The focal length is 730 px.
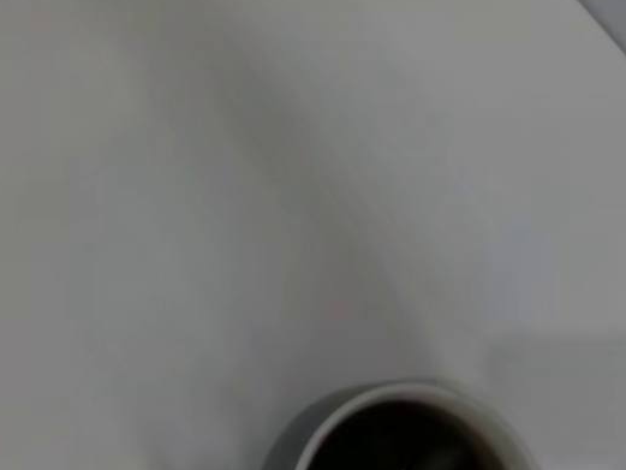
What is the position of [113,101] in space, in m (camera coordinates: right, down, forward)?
(-0.092, -0.062, 0.336)

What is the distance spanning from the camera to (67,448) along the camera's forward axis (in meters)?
0.285

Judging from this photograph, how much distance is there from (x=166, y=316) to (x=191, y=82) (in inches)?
4.48

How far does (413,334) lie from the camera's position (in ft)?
1.043

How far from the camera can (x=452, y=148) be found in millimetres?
351

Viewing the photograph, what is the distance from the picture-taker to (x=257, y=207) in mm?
328

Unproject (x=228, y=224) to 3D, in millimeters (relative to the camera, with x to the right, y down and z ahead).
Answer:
(-38, -5, 324)

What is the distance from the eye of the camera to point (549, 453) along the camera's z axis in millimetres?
309

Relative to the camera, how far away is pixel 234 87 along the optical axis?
0.347 m

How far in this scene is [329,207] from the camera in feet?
1.092

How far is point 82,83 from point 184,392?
0.494ft

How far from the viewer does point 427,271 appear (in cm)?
32.8

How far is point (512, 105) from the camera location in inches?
14.32

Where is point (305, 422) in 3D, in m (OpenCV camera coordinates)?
(-0.003, 0.076, 0.298)

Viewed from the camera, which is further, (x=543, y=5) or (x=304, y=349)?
(x=543, y=5)

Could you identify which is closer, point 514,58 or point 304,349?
point 304,349

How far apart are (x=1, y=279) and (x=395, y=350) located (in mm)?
168

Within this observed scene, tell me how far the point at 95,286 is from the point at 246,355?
70 millimetres

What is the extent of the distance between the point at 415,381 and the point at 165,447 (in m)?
0.106

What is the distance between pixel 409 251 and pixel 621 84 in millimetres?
150
